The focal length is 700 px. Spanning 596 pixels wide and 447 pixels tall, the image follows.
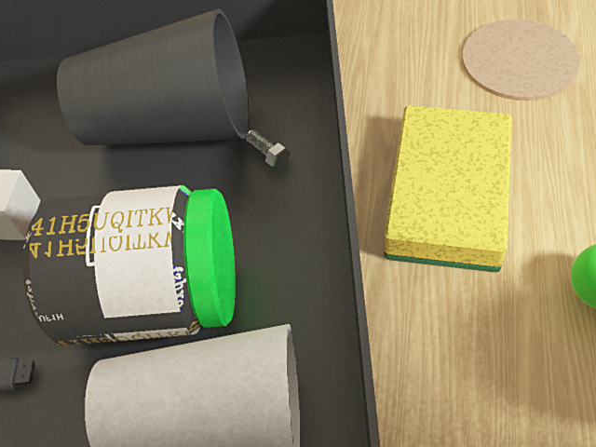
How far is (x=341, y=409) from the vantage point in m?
0.389

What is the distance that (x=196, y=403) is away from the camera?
334mm

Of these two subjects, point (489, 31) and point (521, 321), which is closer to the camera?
point (521, 321)

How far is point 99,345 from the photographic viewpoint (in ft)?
1.399

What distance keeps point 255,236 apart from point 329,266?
2.15 inches

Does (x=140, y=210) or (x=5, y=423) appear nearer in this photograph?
(x=140, y=210)

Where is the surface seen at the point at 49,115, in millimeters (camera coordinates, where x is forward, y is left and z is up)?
(544, 189, 82)

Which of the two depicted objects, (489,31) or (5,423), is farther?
(489,31)

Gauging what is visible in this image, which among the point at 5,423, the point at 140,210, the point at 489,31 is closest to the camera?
the point at 140,210

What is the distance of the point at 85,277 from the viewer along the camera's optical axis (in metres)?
0.365

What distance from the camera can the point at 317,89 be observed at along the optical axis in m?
0.535

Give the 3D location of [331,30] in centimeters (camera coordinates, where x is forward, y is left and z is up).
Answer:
(46.4, -2.2, 12.8)

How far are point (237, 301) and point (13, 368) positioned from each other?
133mm

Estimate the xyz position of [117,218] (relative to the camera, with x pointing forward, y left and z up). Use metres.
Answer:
(0.373, 0.094, 0.003)

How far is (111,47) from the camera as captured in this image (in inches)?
18.46

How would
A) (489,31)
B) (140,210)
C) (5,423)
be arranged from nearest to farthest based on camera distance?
(140,210)
(5,423)
(489,31)

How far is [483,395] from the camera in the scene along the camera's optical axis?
38.9 cm

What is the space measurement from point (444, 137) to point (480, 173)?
0.124ft

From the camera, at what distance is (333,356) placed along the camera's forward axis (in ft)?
1.338

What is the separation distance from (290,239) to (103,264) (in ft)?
0.437

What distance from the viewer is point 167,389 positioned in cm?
33.8

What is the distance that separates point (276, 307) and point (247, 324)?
0.020m

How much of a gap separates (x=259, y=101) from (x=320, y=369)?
8.75 inches
